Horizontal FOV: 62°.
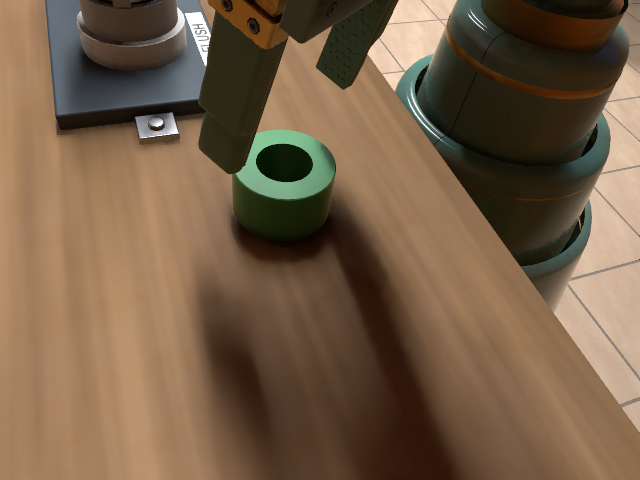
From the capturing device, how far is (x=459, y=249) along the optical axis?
0.293 metres

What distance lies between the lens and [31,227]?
0.271 meters

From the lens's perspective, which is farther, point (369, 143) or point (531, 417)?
point (369, 143)

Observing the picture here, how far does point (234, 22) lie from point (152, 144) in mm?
173

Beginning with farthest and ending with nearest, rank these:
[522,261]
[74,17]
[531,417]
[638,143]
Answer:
[638,143]
[522,261]
[74,17]
[531,417]

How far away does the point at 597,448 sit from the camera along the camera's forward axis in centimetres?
22.9

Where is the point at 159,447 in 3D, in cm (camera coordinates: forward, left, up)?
(20.9, 6.3, -8.2)

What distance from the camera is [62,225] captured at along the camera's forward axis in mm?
274

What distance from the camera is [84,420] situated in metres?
0.213

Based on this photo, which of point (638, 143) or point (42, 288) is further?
point (638, 143)

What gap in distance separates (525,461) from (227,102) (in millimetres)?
187

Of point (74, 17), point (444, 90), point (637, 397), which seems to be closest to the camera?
point (74, 17)

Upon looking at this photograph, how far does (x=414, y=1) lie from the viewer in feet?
7.023

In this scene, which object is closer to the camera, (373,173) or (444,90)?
(373,173)

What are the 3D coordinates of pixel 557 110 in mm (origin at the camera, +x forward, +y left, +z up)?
(491, -219, 119)

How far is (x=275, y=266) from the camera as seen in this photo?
27.2 centimetres

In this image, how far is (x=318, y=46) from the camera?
1.350 feet

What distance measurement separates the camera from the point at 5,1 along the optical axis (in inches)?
15.87

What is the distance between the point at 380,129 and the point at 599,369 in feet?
3.361

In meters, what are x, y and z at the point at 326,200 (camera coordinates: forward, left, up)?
(0.278, -0.003, 0.021)

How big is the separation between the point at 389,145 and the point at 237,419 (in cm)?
20.0

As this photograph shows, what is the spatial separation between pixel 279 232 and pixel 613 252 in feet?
4.385

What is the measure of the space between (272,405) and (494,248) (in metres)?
0.152
